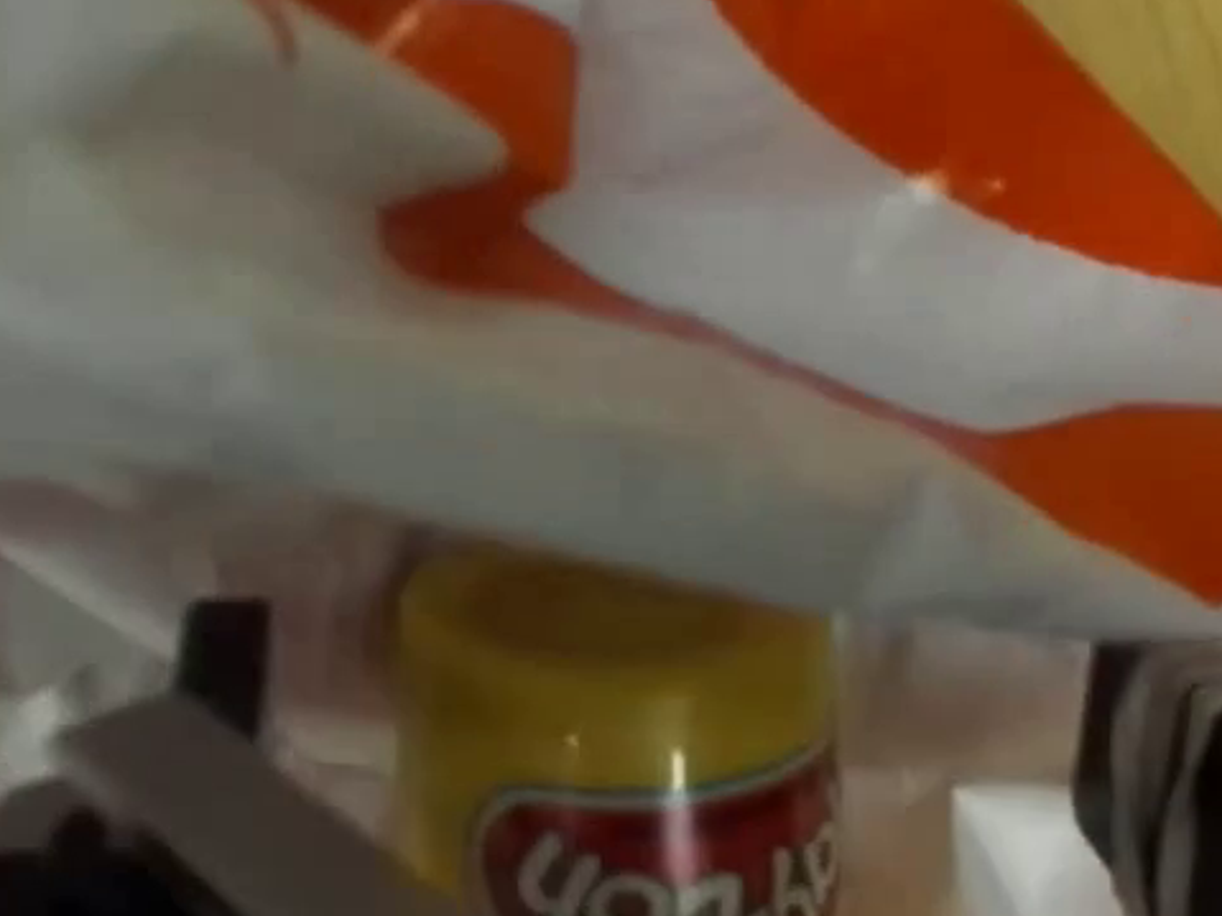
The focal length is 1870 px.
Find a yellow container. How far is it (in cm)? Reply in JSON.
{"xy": [623, 817], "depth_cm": 14.9}
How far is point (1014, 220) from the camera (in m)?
0.159
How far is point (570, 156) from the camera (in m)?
0.151
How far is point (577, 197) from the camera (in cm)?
15.2
